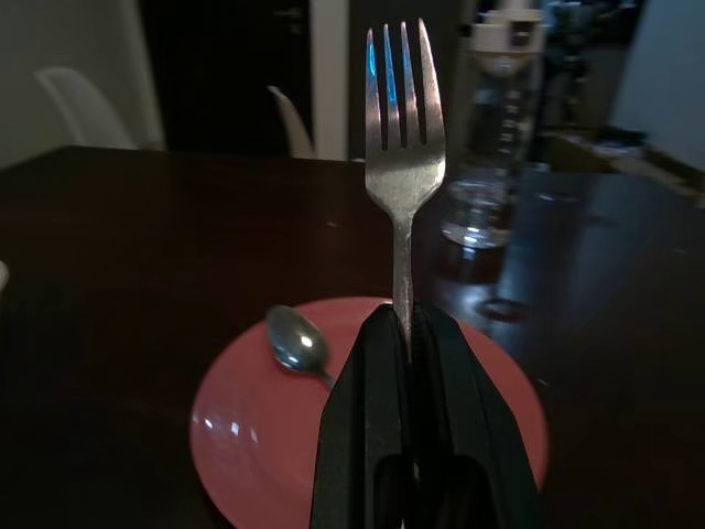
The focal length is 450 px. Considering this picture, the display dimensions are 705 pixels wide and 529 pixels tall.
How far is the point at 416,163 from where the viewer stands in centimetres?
12.1

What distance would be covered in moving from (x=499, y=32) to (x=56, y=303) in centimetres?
44.2

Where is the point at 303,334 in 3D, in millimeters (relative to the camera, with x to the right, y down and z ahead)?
(-32, 51, 297)

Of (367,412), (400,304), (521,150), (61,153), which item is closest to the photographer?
(367,412)

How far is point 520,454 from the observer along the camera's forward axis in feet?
0.220

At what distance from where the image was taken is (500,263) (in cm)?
44.1

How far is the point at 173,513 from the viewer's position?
0.700 ft

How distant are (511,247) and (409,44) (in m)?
0.371

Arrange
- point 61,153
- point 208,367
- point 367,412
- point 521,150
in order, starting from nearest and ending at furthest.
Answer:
point 367,412, point 208,367, point 521,150, point 61,153

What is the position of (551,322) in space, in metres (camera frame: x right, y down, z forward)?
(0.161, 0.052, 0.360)

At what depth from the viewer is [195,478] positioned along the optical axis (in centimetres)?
22.9

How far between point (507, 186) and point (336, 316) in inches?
8.83

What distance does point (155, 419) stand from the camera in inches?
10.31

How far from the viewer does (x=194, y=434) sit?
9.13 inches

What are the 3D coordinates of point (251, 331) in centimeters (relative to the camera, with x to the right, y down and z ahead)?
(-7.0, 5.1, 31.2)

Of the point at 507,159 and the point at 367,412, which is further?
the point at 507,159

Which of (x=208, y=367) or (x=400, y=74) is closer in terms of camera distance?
(x=400, y=74)

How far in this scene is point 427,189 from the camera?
0.384 feet

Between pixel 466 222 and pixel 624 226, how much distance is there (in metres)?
0.194

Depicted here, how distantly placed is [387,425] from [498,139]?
15.68 inches

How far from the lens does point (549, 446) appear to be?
9.91 inches

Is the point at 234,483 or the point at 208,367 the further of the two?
the point at 208,367

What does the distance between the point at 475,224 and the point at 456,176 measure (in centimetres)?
5.3
